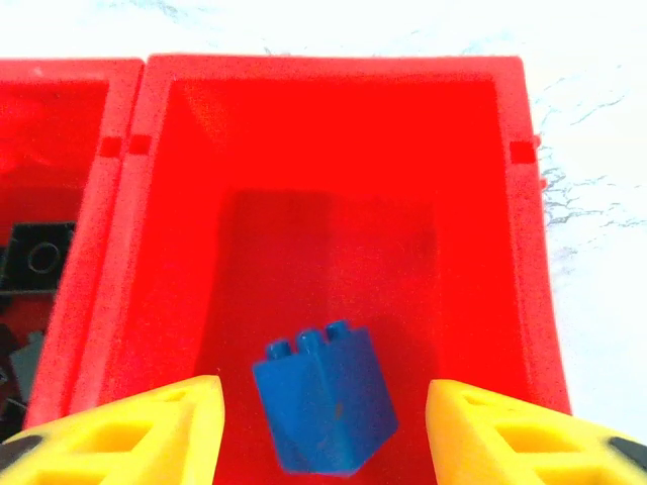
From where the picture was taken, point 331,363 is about 12.7 cm away.
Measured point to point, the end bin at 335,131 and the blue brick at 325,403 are 9.4 cm apart.
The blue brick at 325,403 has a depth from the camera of 12.2 cm.
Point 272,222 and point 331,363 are 8.4 cm apart.
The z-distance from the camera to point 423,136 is 14.6 cm.
